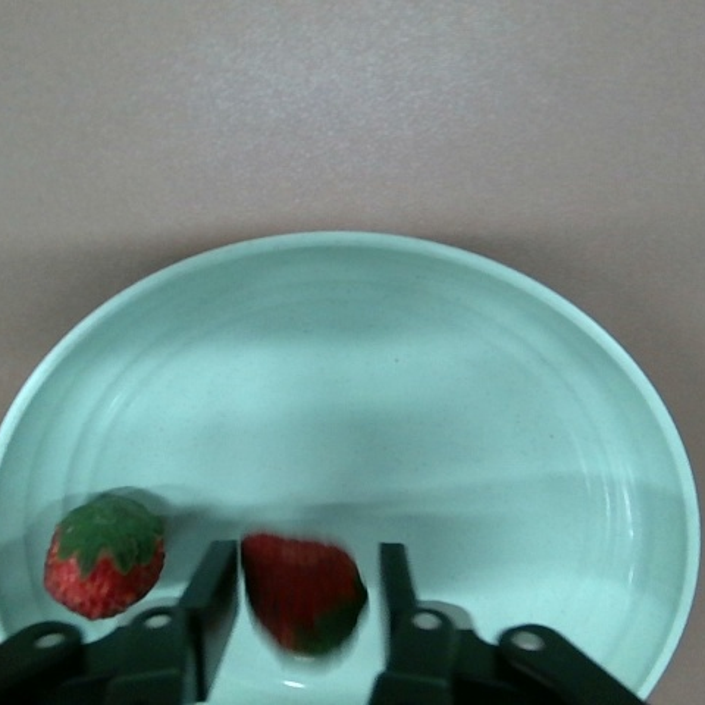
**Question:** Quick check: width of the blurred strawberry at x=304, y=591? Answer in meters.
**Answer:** 0.03 meters

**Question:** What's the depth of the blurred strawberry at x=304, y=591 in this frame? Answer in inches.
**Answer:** 6 inches

